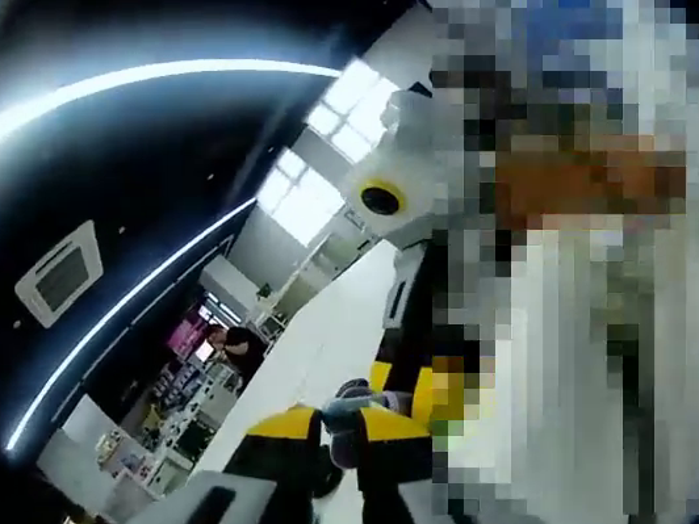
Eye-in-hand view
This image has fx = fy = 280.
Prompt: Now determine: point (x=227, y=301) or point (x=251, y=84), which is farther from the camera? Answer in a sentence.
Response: The farther one is point (x=227, y=301).

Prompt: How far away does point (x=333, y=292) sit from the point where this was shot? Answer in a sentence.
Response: It's 1.07 metres away.

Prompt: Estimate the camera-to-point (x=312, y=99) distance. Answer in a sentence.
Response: Its depth is about 4.03 metres.

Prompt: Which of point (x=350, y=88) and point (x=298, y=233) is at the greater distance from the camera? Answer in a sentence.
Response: Point (x=298, y=233) is deeper.

